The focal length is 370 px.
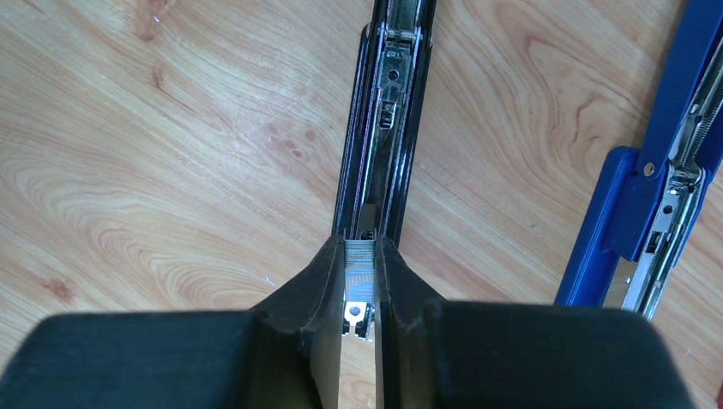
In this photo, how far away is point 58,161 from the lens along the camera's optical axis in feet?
0.624

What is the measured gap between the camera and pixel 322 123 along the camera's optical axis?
17.9 centimetres

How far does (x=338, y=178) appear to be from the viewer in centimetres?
18.7

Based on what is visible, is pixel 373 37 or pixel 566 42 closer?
pixel 373 37

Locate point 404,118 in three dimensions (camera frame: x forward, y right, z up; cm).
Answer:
(15.1, 1.8, 3.5)

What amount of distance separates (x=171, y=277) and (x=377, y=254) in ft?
0.480

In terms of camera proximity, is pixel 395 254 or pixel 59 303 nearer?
pixel 395 254

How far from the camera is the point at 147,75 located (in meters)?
0.175

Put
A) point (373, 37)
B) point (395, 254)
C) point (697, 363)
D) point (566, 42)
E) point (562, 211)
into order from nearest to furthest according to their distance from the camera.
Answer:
point (395, 254) < point (373, 37) < point (566, 42) < point (562, 211) < point (697, 363)

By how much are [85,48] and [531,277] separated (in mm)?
253

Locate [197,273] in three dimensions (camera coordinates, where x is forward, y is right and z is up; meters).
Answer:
(0.207, -0.093, -0.039)

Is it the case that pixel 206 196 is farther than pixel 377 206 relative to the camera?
Yes

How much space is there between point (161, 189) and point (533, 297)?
0.210 meters

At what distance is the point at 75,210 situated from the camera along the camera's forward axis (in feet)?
0.650

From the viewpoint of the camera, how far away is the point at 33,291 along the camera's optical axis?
0.705ft

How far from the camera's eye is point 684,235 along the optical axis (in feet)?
0.522

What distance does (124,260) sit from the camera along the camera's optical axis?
206 mm

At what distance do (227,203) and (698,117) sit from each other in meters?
0.216

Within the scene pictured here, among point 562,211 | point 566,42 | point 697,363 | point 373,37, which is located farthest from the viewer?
point 697,363

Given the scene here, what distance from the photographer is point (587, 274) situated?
0.188 m

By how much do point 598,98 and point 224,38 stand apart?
6.95 inches

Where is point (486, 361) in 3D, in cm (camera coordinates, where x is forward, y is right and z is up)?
(3.1, 1.1, -1.3)

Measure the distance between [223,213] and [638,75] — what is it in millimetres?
212
